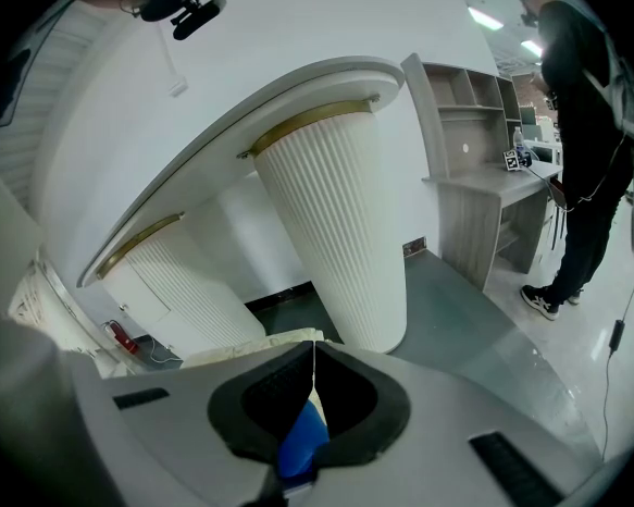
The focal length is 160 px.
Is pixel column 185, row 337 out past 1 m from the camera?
No
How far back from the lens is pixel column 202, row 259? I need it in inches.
22.9
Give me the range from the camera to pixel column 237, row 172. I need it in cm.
46.9
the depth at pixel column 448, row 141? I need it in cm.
54.8
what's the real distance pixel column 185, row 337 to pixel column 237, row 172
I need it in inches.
23.7
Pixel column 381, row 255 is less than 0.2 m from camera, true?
No
